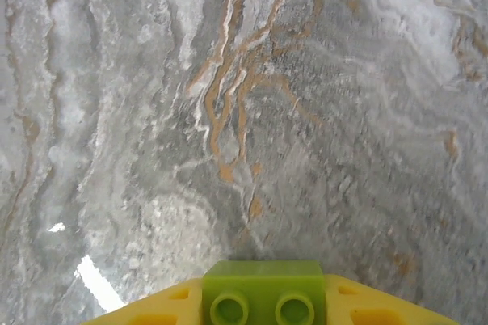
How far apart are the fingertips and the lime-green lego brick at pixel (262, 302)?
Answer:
16 mm away.
